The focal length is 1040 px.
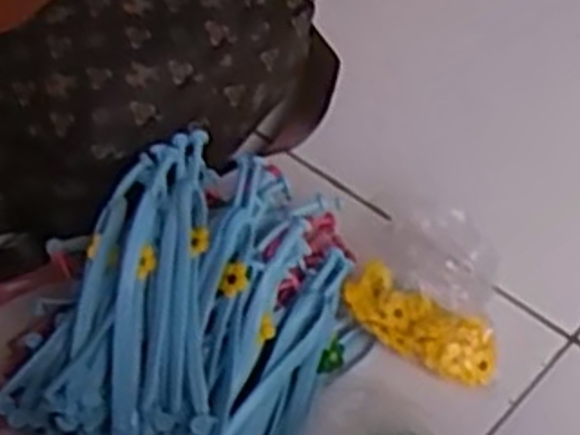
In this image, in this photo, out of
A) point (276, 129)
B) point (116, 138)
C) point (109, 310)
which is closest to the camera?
point (109, 310)

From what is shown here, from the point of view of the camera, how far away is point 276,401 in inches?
27.31

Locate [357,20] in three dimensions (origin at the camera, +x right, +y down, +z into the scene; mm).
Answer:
(61, -177, 941)

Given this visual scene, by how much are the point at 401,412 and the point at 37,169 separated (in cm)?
32.1

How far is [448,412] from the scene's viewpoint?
71.6 centimetres

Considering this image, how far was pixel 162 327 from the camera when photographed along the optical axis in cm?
66.3

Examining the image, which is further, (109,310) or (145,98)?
(145,98)

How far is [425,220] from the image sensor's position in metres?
0.75

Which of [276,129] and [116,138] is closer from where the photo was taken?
[116,138]

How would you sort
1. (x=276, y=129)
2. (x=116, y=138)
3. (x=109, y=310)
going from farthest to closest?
(x=276, y=129) → (x=116, y=138) → (x=109, y=310)

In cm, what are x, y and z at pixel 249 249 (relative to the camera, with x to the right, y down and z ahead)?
(-2.6, 2.1, 67.2)

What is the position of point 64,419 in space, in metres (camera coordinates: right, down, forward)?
(-0.136, 0.122, 0.629)

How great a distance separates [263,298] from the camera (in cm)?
67.7

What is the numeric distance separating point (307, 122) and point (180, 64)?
0.15 m

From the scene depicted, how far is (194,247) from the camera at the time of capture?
0.67 meters

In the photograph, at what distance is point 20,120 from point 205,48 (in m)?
0.14

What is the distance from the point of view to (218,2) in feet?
2.52

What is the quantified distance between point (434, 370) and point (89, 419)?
240 millimetres

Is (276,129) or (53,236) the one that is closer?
(53,236)

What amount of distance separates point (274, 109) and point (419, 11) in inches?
7.38

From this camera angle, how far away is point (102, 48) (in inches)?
29.22

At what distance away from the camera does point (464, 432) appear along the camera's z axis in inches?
28.10

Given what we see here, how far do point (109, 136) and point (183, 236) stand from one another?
11.2cm
